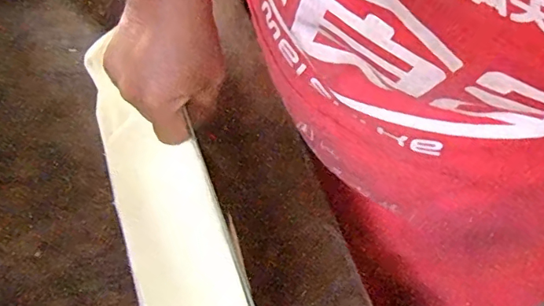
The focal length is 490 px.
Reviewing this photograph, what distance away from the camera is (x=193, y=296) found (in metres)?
0.35

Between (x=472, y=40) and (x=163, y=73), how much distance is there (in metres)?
0.20

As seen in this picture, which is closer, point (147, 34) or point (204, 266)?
point (147, 34)

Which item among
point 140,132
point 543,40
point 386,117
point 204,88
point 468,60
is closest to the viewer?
point 543,40

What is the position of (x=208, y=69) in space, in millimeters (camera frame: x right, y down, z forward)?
(-44, -58, 344)

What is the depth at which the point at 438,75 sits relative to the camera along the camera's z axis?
23.2 centimetres

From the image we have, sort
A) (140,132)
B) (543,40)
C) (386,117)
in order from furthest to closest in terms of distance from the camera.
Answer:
(140,132) → (386,117) → (543,40)

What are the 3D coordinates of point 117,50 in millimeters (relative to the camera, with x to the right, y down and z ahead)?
(-109, -72, 342)

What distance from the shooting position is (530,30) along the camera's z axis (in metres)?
0.18

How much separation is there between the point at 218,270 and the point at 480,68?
229 millimetres

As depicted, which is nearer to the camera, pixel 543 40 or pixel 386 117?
pixel 543 40

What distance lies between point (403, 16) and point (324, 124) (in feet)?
0.50

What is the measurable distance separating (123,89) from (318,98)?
0.443 feet

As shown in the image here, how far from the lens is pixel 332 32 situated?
9.97 inches

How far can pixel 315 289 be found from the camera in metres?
0.37

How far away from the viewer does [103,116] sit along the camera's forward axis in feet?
1.43

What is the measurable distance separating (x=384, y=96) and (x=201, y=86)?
0.13 metres

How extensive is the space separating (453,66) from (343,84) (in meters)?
0.08

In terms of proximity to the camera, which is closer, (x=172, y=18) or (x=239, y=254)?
(x=172, y=18)

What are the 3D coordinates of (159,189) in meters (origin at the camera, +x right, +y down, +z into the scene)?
(-0.091, 0.029, 0.390)

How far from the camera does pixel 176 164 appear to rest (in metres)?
0.40

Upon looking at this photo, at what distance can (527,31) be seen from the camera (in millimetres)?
179

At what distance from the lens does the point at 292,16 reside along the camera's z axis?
26.9 centimetres
